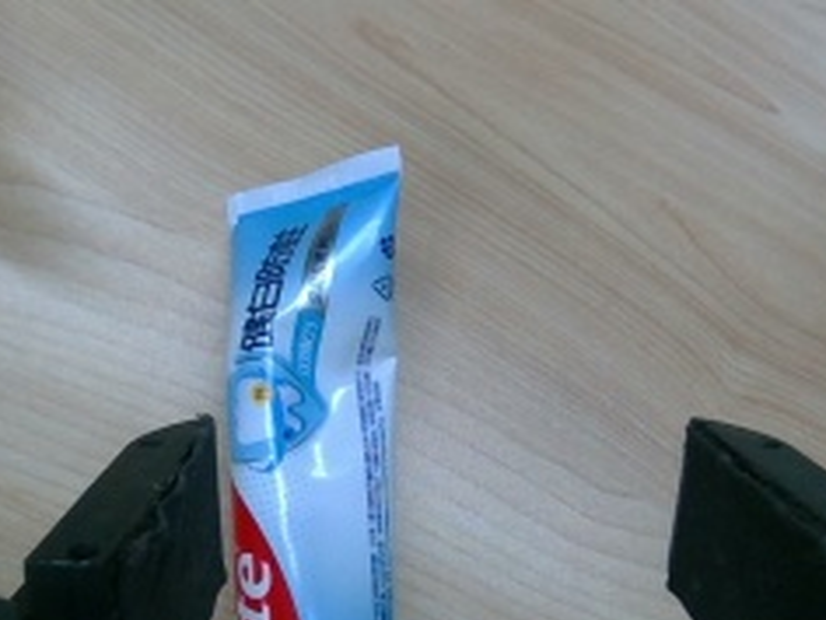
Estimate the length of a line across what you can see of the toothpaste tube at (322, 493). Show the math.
Actual size ≈ 3.9 cm
Edge pixels: (233, 492), (387, 494)
Apparent size = √((387 - 233)² + (494 - 492)²) = 154 px
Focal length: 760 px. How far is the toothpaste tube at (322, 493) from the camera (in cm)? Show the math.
Distance from the camera = focal length · actual size / apparent size = 760 · 3.9 / 154 = 19.2 cm
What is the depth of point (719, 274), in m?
0.255
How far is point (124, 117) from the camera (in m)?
0.228
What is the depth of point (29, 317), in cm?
21.3
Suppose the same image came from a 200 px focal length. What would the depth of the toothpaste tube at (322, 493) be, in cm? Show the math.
Distance from the camera = focal length · actual size / apparent size = 200 · 3.9 / 154 = 5.1 cm
